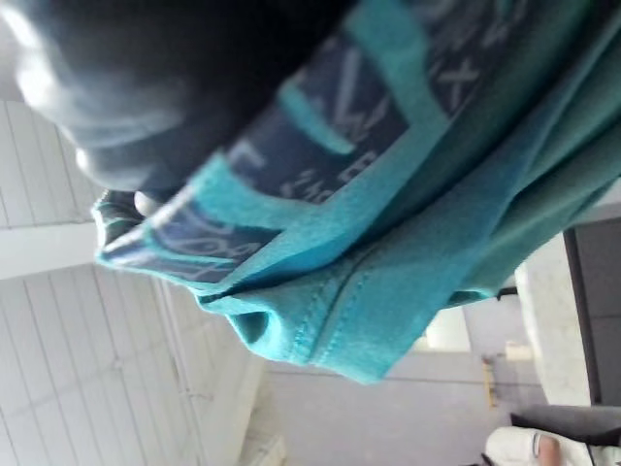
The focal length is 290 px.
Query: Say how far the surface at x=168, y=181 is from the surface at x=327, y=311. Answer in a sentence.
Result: As the crow flies, the surface at x=168, y=181 to the surface at x=327, y=311 is 4.9 centimeters.
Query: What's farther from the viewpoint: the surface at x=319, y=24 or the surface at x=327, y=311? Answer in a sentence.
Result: Comparing how far the surface at x=319, y=24 and the surface at x=327, y=311 are from the camera, the farther is the surface at x=327, y=311.
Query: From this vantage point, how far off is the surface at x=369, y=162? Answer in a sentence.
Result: The range from the camera to the surface at x=369, y=162 is 6.0 centimeters.
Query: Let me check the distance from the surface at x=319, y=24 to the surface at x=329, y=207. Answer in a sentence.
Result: Measured point to point, the surface at x=319, y=24 and the surface at x=329, y=207 are 3.5 centimeters apart.
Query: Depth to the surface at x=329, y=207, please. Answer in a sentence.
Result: The picture puts the surface at x=329, y=207 at a depth of 6.8 centimeters.
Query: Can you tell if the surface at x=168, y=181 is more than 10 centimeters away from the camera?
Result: No.
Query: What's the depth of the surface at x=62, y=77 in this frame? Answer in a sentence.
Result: From the viewpoint of this photo, the surface at x=62, y=77 is 4.8 centimeters away.
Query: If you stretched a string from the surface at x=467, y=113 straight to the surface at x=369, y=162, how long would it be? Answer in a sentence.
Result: The actual distance between the surface at x=467, y=113 and the surface at x=369, y=162 is close to 2.5 centimeters.
